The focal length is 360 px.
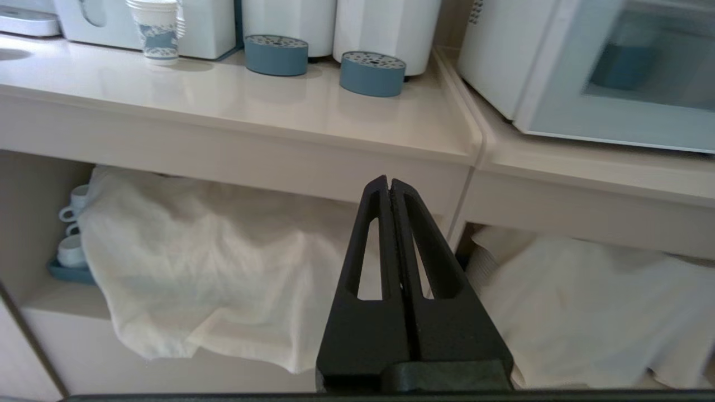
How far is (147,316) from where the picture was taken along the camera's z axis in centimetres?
76.5

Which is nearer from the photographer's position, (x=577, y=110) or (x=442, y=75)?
(x=577, y=110)

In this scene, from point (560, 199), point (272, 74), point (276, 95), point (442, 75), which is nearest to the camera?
point (560, 199)

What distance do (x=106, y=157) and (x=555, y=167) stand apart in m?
0.63

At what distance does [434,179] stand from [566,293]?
439 millimetres

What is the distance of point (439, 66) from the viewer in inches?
31.66

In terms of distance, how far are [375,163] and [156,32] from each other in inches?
16.94

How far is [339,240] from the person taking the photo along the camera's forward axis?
2.467ft

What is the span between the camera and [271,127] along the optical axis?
47.9 cm

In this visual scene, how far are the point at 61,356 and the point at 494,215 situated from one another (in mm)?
1009

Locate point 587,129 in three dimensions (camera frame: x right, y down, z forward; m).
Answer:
(0.346, -0.112, 0.553)

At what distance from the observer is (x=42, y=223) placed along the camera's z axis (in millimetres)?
780

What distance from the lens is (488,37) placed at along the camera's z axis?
68.6cm

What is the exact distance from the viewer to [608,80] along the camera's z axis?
519mm

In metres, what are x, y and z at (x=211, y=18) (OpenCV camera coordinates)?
(-0.261, -0.329, 0.651)

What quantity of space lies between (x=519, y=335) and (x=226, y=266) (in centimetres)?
63.6

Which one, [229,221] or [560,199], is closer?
[560,199]

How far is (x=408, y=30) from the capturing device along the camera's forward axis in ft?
2.24

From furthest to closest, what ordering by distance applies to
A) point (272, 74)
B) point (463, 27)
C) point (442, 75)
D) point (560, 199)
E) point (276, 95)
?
1. point (463, 27)
2. point (442, 75)
3. point (272, 74)
4. point (276, 95)
5. point (560, 199)

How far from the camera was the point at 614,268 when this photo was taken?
70.1 centimetres

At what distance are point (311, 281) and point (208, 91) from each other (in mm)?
400

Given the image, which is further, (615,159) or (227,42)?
(227,42)

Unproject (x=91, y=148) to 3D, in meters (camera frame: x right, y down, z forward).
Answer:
(-0.382, -0.079, 0.523)
